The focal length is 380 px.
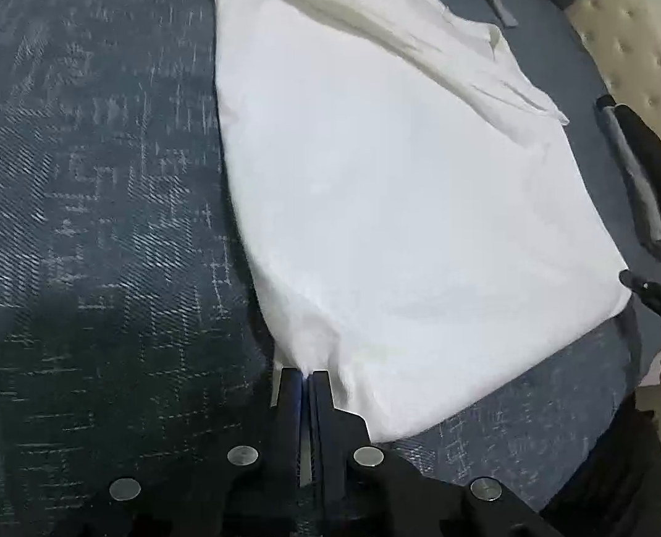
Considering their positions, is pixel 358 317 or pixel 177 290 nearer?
pixel 177 290

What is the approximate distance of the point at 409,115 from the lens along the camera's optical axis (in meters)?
0.203

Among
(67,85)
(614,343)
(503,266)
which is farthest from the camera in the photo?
(614,343)

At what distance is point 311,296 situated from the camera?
132mm

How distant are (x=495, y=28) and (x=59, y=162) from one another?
1.433 feet

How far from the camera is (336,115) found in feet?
0.550

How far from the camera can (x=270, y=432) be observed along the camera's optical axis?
8.2 cm

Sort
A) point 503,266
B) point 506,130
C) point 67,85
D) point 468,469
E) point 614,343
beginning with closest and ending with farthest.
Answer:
point 67,85, point 468,469, point 503,266, point 506,130, point 614,343

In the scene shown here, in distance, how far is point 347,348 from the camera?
0.439 feet

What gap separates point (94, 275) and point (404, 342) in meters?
0.117

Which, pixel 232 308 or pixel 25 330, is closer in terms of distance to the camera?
pixel 25 330

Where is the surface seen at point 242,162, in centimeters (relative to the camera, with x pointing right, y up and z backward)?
(-3.1, 3.9, -13.1)

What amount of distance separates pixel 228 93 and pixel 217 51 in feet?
0.078

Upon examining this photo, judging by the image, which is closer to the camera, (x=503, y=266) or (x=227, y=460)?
(x=227, y=460)

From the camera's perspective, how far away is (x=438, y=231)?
0.611ft

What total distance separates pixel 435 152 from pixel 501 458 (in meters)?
0.177

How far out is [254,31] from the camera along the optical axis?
15.0 cm

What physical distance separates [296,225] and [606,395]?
383mm

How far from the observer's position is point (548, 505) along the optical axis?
20.3 centimetres

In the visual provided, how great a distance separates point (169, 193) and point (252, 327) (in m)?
0.051

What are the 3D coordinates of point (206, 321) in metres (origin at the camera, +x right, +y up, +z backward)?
(-0.037, -0.016, -0.109)

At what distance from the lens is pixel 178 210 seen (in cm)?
11.3

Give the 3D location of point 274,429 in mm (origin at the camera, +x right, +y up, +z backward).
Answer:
(-13, -38, -83)
